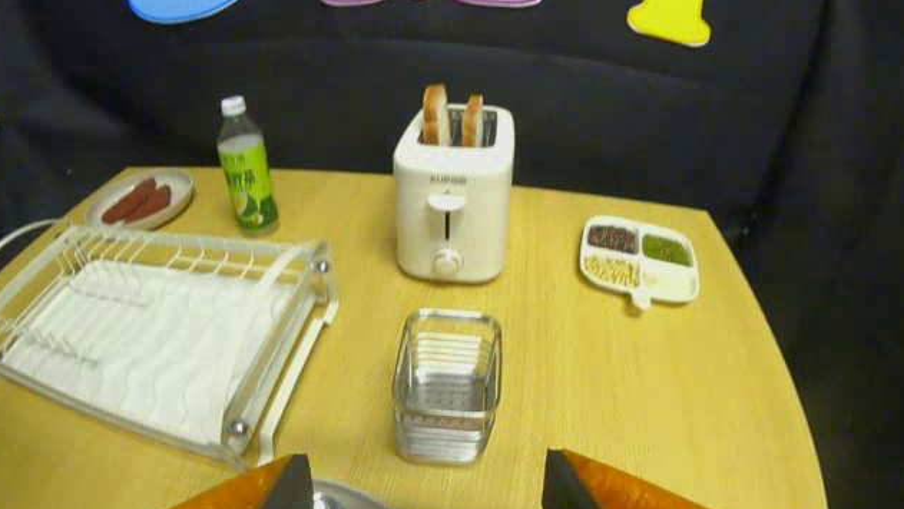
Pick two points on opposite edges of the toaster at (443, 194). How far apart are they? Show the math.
Physical size ≈ 11.1 cm
Endpoints: (396, 194), (509, 194)
Apparent size = 509 − 396 = 113 px
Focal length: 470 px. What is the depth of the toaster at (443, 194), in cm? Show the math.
Distance from the camera = focal length × physical size / apparent size = 470 × 11.1 / 113 = 46.2 cm
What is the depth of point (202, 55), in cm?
67.3
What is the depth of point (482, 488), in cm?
31.0
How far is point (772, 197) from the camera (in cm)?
77.7
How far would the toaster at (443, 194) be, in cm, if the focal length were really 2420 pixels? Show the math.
Distance from the camera = focal length × physical size / apparent size = 2420 × 11.1 / 113 = 237.7 cm
